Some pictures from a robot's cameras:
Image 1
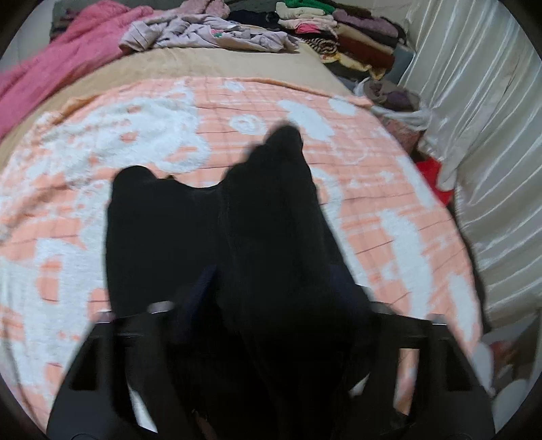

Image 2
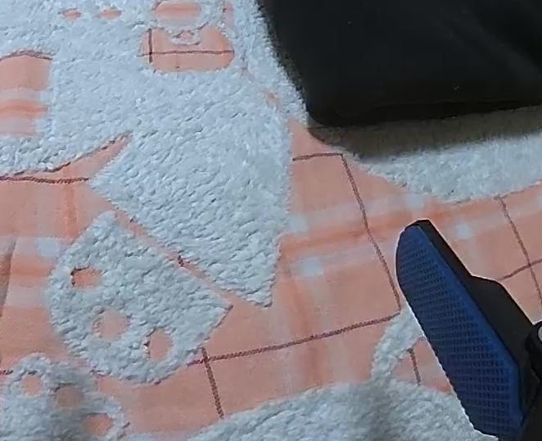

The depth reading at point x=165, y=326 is 182 mm.
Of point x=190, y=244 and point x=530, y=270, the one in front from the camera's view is point x=190, y=244.
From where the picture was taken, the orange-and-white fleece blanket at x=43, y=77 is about 216 mm away.
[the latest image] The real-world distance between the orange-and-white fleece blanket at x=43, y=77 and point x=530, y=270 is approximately 257 mm.
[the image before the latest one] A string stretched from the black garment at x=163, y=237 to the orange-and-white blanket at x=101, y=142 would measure 210 mm.
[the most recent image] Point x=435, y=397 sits 191 mm from the camera.
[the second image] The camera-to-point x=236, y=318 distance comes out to 190 mm.
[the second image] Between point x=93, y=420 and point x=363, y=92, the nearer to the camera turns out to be point x=93, y=420.
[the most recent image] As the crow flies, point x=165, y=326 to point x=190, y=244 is 34 mm.
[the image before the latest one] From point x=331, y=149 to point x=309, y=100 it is 191 mm.
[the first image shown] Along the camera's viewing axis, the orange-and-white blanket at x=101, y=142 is 224 mm out.
